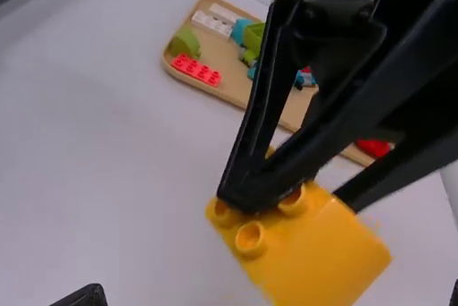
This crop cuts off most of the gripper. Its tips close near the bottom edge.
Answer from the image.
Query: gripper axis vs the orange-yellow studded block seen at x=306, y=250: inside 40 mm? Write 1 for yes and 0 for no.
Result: 1
